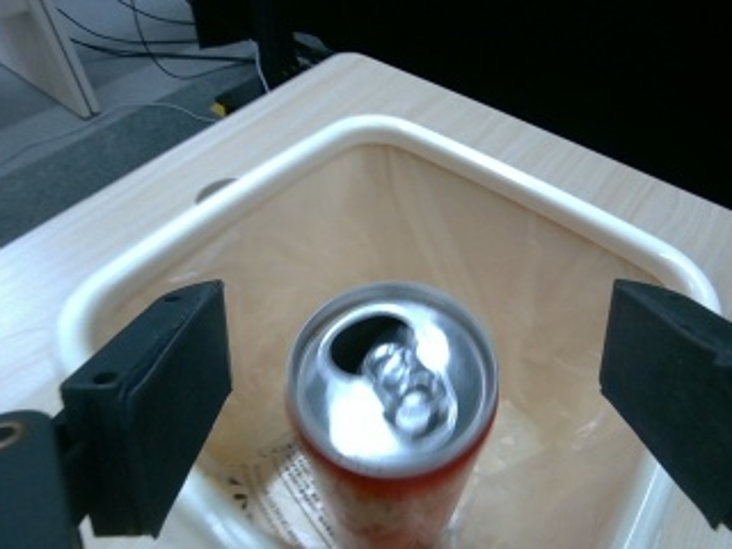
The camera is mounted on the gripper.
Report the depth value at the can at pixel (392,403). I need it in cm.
12.5 centimetres

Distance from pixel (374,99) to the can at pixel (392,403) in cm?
41.0 centimetres

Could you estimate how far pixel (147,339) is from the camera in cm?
7.5 centimetres

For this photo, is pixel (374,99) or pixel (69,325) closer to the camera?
pixel (69,325)

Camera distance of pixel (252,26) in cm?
144.0 centimetres

